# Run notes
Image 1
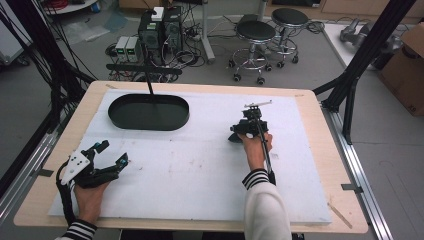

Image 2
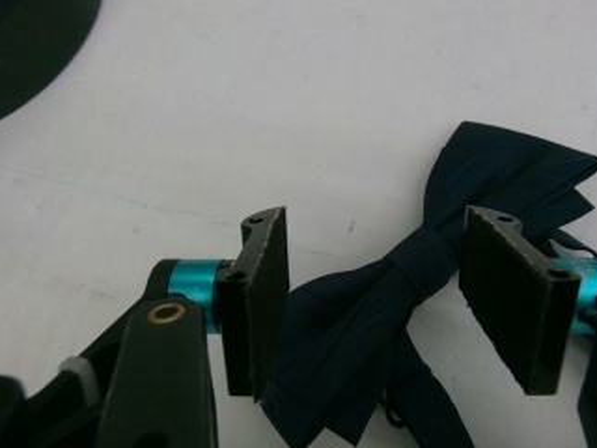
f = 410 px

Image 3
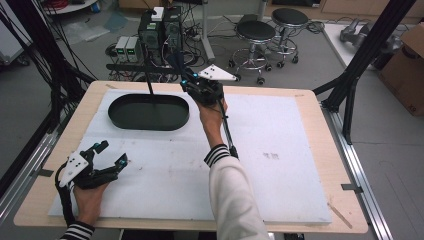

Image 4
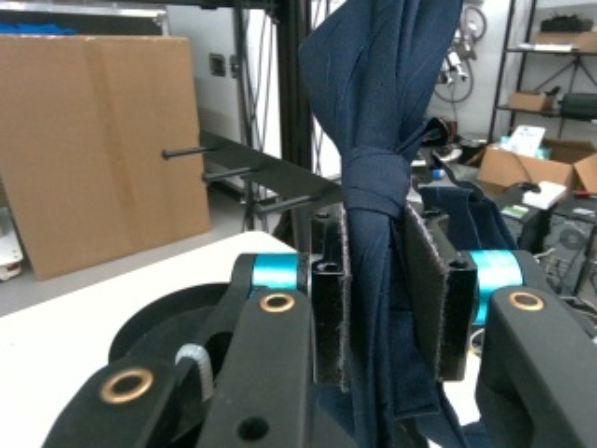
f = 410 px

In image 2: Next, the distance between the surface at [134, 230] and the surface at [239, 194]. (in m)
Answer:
0.045
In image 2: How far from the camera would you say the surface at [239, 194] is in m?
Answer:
0.163
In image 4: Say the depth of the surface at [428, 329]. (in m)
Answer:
0.083
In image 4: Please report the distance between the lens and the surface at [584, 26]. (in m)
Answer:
2.331
